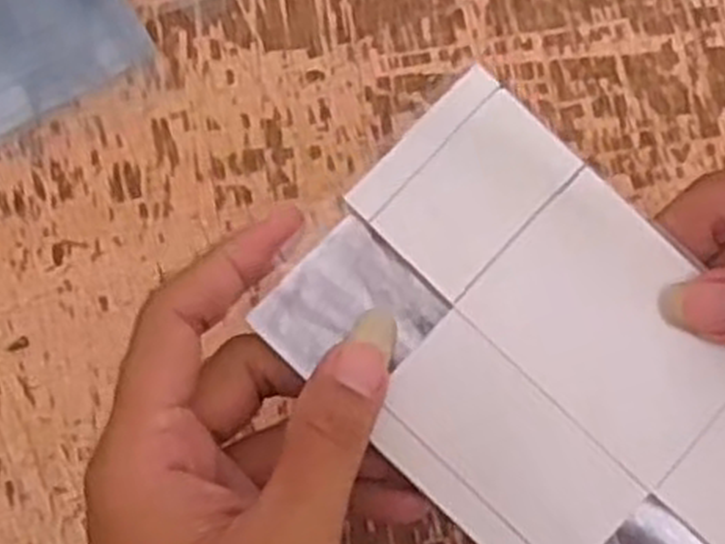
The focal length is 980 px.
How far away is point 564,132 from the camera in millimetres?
394

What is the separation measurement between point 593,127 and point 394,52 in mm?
88

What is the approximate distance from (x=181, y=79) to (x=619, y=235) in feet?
0.679

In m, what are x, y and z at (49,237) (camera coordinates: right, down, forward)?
(-0.125, -0.014, 0.398)

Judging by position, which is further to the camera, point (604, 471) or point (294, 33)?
point (294, 33)

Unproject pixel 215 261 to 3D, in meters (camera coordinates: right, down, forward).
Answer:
(-0.042, -0.003, 0.284)

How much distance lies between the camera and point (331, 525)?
0.258m

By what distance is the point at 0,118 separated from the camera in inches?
16.32

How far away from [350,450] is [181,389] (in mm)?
50

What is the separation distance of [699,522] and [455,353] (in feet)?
0.283

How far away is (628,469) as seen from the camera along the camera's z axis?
28.2 cm

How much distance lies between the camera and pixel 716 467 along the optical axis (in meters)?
0.283

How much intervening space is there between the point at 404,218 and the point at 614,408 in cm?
8.4

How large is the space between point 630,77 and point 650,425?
0.170m

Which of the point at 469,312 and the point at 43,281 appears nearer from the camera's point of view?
the point at 469,312

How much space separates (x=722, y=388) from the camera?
28.6cm

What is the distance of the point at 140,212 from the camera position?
0.399 metres

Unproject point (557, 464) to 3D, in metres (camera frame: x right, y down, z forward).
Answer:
(0.057, 0.056, 0.283)

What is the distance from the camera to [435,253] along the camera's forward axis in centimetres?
29.0

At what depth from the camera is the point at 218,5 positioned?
0.425 metres

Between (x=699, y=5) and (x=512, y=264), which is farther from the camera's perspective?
(x=699, y=5)
